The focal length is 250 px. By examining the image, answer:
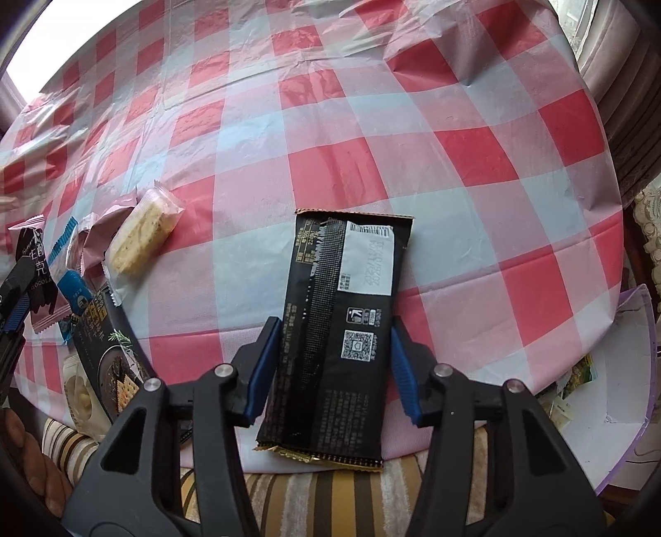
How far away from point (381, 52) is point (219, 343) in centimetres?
29.5

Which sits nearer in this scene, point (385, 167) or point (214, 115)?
point (385, 167)

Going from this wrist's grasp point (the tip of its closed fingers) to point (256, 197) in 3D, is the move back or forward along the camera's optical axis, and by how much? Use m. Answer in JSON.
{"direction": "forward", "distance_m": 0.026}

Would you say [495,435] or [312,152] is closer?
[495,435]

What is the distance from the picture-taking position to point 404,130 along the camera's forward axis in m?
0.170

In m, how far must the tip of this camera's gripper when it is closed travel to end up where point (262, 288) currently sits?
0.046

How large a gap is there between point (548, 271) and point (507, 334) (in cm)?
5.9

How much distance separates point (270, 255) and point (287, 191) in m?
0.044

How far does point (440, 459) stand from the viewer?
0.042m

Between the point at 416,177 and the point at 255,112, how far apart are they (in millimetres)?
146

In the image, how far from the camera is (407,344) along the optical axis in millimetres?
95

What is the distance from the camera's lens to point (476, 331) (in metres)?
0.119

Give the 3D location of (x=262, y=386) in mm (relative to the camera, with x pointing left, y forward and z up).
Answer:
(26, 80, -46)

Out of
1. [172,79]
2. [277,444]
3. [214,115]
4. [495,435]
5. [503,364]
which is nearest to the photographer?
[495,435]

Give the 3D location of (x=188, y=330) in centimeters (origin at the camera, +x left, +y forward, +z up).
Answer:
(8.6, 12.8, -4.4)

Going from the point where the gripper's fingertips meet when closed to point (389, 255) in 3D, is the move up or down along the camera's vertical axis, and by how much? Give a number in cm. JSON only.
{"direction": "up", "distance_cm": 3.7}

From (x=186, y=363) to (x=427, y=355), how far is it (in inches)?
5.10

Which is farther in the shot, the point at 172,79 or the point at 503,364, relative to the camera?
the point at 172,79

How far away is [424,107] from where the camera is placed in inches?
7.05

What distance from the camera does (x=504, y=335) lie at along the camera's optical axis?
0.117 metres

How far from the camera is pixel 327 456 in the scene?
89mm

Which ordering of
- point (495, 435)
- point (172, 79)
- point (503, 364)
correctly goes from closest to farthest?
point (495, 435) → point (503, 364) → point (172, 79)

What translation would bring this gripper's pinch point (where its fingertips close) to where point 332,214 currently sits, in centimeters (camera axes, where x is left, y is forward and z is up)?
(0.2, 0.5, 5.9)

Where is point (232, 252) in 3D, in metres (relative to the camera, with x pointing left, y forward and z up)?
(0.061, 0.144, 0.003)

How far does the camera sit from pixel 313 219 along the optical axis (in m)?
0.135

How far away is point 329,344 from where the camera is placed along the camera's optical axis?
107 mm

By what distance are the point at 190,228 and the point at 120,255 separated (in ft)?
0.197
